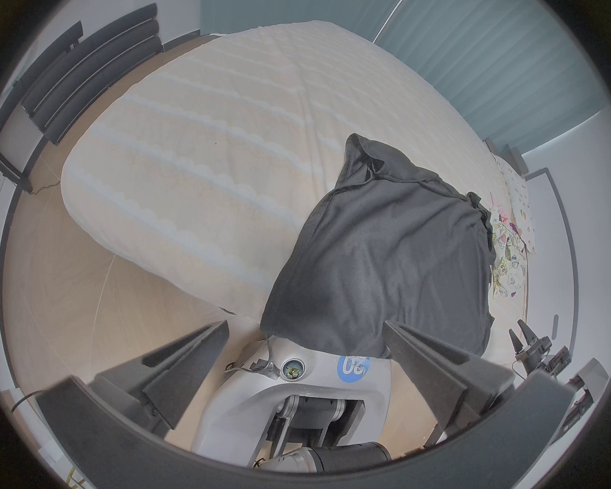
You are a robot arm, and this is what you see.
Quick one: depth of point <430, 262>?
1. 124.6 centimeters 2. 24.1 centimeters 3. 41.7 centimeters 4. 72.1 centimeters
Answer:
2
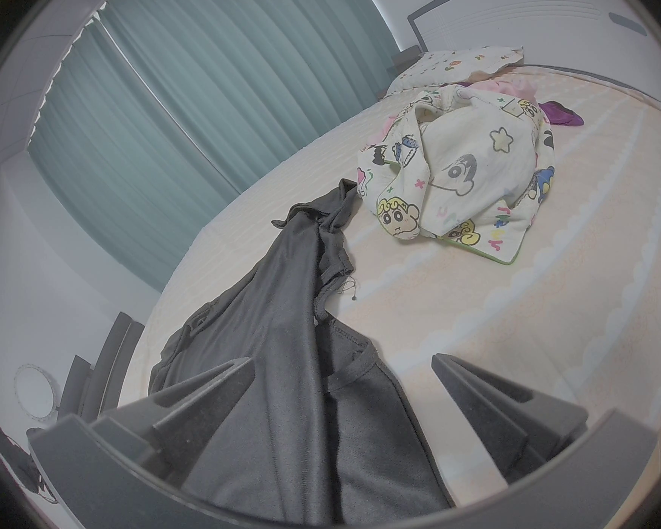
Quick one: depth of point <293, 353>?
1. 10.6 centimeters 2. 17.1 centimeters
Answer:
2
